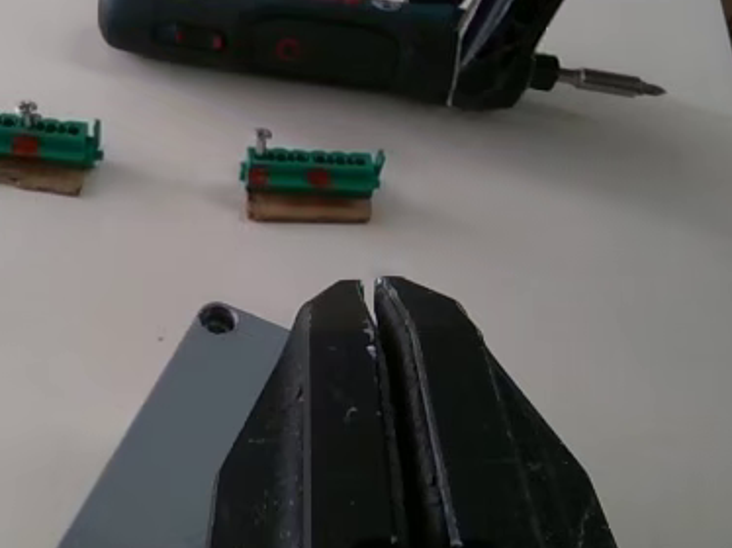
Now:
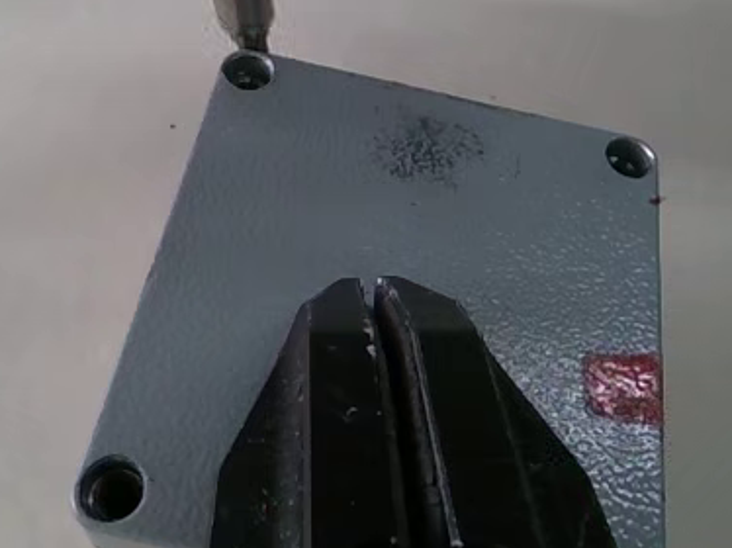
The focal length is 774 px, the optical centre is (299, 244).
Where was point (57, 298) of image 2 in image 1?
[35, 465]
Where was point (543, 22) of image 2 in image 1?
[483, 300]
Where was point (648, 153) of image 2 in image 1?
hidden
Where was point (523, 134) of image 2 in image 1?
hidden
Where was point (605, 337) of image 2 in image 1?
out of view
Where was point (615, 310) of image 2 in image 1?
out of view
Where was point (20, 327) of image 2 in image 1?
out of view
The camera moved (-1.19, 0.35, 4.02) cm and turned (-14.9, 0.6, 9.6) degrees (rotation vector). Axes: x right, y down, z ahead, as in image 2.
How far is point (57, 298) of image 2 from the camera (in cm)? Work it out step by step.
Match in image 1: (35, 465)
Lens distortion: small
Corrected for the turn = (35, 465) rotated by (14.9, -0.6, -9.6) degrees = (61, 299)
Shift in x = 61 - 57 = 4 px, too small to triangulate
Estimated depth ≈ 16.3 cm
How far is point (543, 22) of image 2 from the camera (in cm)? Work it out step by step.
Match in image 1: (483, 300)
Lens distortion: small
Corrected for the turn = (483, 300) rotated by (14.9, -0.6, -9.6) degrees = (468, 66)
Shift in x = 468 - 543 = -75 px
Pixels from centre = 468 - 299 = 169 px
Depth = (focal length * move right - pixels from centre * move ahead) / shift = (774 * (-1.19) - 169 * 4.02) / (-75) = (-921.06 - 679.38) / (-75) = -1600.44 / (-75) = 21.3 cm
